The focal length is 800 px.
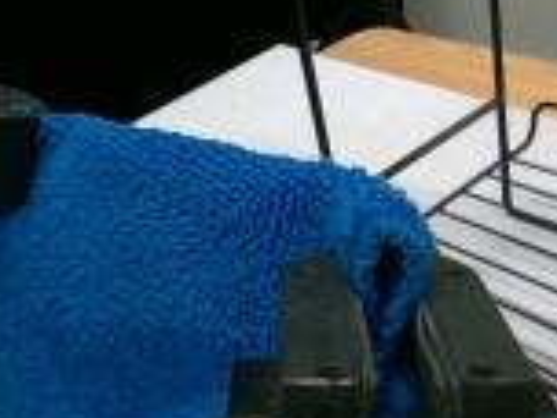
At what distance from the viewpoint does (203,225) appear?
5.54 inches

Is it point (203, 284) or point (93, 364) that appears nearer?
point (203, 284)

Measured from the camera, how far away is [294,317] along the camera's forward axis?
3.42 inches

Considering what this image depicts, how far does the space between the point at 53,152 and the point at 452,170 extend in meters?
0.298

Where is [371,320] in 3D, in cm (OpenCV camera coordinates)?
(1.1, 1.4, 9.7)

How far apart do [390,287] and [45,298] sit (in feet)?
0.345

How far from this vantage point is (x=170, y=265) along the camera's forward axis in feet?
0.495

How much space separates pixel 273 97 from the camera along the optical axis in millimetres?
569

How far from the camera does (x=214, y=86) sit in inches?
23.86

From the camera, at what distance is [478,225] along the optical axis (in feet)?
1.296

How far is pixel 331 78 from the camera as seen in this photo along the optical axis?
57.6 centimetres

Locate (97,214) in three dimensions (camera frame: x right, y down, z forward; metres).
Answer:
(-0.038, 0.001, 0.171)

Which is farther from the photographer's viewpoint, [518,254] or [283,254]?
[518,254]

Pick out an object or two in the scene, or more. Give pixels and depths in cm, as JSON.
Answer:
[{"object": "blue cloth", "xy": [133, 320], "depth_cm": 16.2}]

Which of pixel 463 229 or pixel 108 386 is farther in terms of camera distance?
pixel 463 229

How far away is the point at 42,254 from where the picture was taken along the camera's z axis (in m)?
0.182

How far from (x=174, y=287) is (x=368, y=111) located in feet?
1.275

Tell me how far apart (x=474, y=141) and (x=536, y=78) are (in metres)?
0.117
